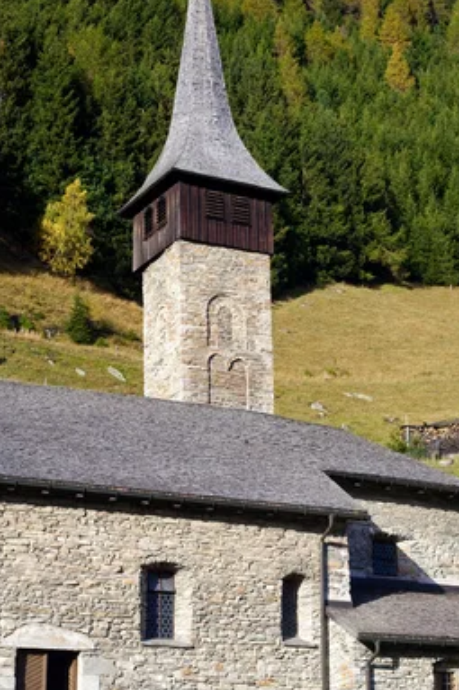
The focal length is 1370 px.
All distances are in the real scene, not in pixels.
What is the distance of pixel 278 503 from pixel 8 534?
17.3 feet

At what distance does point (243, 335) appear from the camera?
37193 millimetres

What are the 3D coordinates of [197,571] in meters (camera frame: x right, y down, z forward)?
(-0.61, 4.29, 25.81)

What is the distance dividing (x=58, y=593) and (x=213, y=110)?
69.6ft

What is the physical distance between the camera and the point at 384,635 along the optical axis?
25.8 meters

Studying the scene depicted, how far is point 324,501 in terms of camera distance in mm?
27276

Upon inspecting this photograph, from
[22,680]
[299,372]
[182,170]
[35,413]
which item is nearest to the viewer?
[22,680]

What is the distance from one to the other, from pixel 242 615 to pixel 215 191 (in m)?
16.2

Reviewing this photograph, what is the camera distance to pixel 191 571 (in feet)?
84.5

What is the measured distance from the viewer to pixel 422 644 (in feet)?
86.5

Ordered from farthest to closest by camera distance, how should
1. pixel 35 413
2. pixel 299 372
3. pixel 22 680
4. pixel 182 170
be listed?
1. pixel 299 372
2. pixel 182 170
3. pixel 35 413
4. pixel 22 680

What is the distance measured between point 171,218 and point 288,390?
3560 centimetres

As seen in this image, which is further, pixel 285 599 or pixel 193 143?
pixel 193 143

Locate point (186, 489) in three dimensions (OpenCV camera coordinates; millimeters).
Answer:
(-822, 2740, 25954)

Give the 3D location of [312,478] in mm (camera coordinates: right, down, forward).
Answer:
(1738, 2796, 28626)

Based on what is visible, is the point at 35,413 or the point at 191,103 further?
the point at 191,103

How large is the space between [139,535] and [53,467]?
6.75 feet

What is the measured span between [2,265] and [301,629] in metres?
55.6

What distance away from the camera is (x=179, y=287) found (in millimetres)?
37159

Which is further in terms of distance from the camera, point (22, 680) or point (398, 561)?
point (398, 561)

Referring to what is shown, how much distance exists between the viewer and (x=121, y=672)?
80.5ft

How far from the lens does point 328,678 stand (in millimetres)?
26215

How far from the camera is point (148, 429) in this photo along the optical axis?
2960 centimetres
